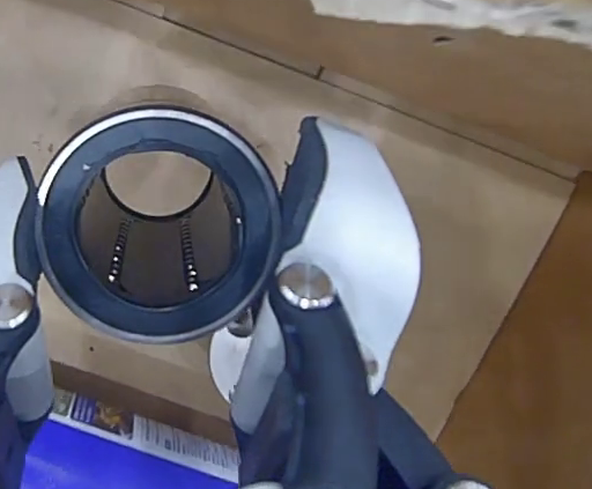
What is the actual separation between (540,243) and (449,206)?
42 millimetres

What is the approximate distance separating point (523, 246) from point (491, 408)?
0.214ft

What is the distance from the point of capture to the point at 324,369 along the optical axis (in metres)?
0.077

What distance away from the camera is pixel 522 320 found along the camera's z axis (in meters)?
0.253

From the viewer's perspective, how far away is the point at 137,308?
0.111 m

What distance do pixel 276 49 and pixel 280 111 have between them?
0.025 m

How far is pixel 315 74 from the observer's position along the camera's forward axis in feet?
0.713

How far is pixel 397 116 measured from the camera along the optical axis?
0.750 feet

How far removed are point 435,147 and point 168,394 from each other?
0.152 m

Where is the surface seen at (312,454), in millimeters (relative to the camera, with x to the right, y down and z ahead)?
(1, 25, 71)

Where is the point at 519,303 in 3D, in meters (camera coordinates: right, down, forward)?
(0.088, 0.023, 0.258)

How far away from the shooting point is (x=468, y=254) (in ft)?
0.825

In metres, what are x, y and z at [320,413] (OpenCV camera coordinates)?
(0.002, 0.021, 0.074)

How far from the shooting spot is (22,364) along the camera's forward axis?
8.2 centimetres

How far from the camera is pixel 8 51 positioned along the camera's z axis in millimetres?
188

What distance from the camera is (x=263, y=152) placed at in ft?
0.728

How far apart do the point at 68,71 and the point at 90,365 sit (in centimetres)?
12.7
